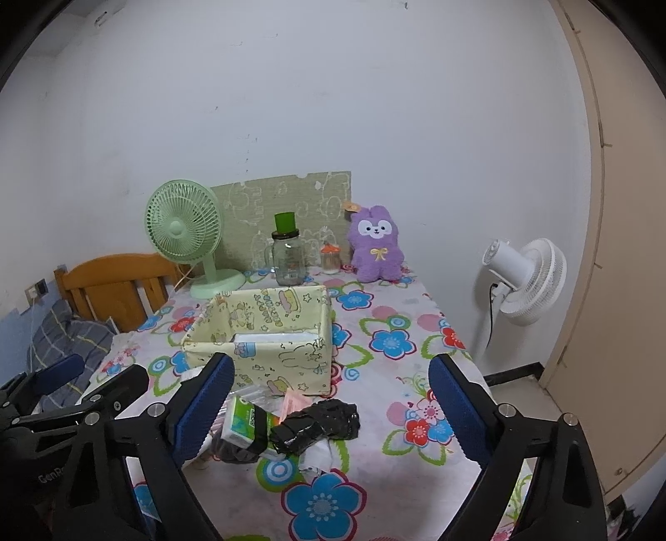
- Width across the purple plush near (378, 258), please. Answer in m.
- 0.120 meters
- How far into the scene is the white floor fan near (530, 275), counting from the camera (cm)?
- 58.4 centimeters
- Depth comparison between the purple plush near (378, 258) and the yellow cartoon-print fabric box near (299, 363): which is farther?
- the purple plush
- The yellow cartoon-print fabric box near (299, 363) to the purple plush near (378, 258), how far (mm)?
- 404 millimeters
